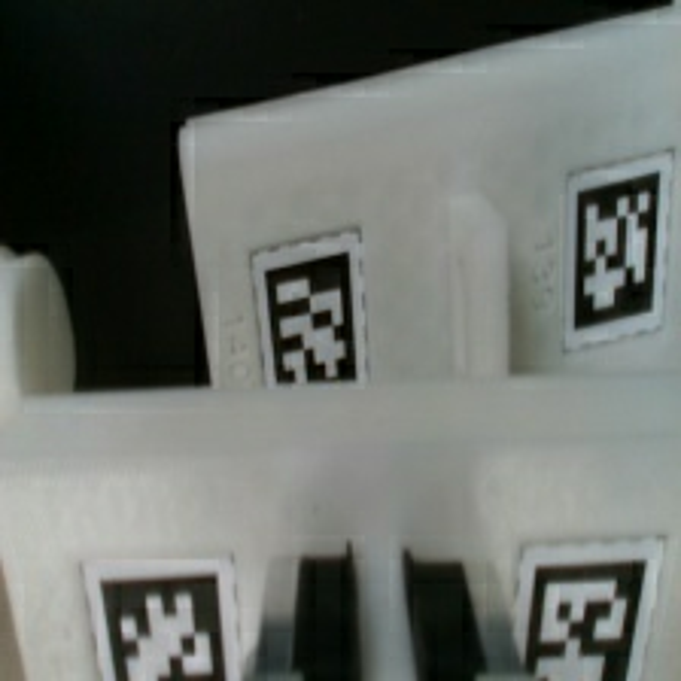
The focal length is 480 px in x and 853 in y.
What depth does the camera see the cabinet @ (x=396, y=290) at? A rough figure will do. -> 115 millimetres
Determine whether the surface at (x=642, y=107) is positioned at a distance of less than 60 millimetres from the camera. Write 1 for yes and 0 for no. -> 0
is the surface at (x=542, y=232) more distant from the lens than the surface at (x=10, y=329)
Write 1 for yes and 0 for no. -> 1
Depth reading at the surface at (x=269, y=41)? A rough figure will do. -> 113 millimetres
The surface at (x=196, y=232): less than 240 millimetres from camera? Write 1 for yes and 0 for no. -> 1
